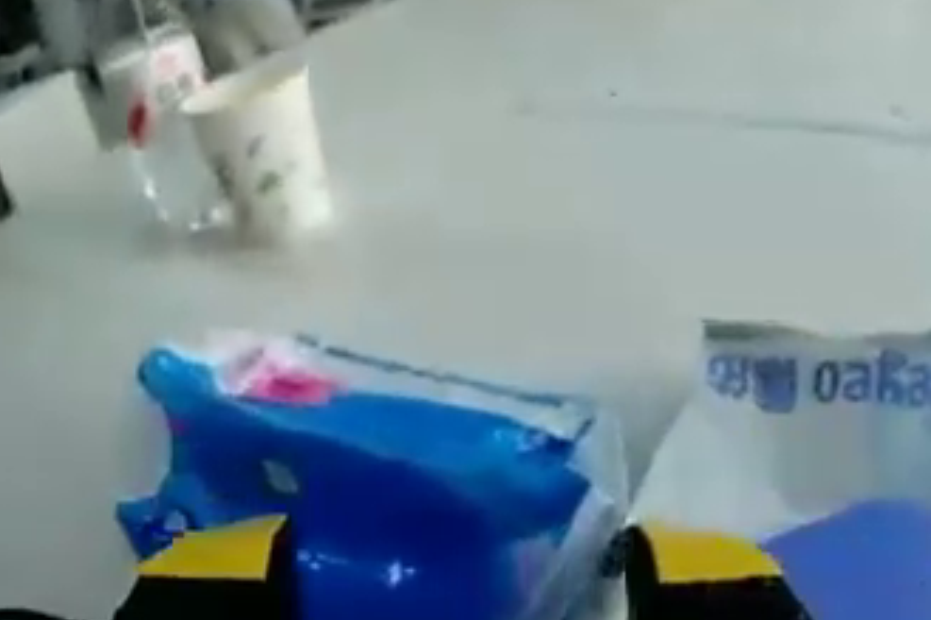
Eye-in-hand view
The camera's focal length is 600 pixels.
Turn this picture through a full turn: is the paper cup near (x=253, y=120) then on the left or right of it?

left

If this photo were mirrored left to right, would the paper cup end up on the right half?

yes

